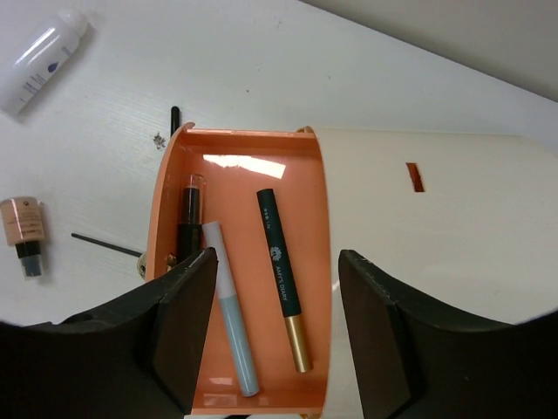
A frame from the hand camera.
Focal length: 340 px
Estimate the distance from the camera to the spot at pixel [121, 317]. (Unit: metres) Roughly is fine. 0.08 m
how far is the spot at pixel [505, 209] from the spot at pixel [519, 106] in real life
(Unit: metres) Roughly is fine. 0.37 m
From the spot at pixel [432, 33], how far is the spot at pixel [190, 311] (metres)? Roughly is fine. 0.50 m
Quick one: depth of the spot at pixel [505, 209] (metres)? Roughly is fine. 0.20 m
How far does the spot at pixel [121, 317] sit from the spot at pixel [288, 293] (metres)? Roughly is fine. 0.18 m
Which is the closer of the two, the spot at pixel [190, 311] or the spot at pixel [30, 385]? the spot at pixel [30, 385]
